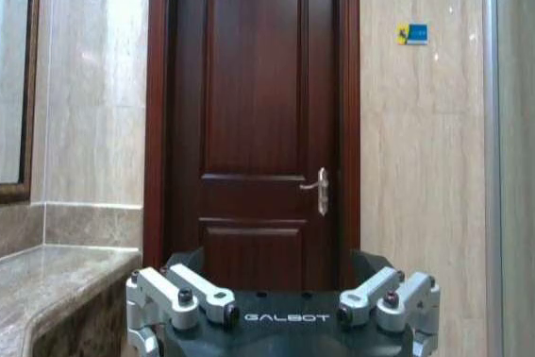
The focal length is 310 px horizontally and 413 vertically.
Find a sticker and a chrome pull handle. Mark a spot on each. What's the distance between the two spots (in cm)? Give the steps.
Sticker: pixel (411, 33), depth ≈ 121.3 cm
Chrome pull handle: pixel (321, 184), depth ≈ 124.3 cm
Gap in the image plane ≈ 57.6 cm
Depth gap = 124.3 - 121.3 = 3.0 cm
Total distance = sqrt(gap in the image plane^2 + depth gap^2) = sqrt(57.6^2 + 3.0^2) = 57.7 cm
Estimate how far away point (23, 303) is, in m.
0.633
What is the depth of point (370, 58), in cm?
120.0
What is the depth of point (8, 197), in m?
0.938
